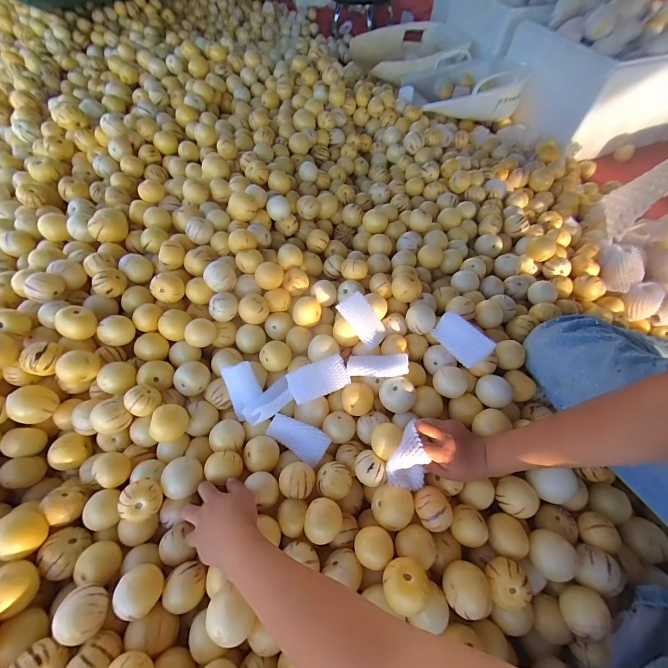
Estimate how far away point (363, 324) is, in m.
0.570
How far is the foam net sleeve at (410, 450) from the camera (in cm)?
46.1
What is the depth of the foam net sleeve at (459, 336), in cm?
55.0
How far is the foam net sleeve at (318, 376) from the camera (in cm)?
53.9
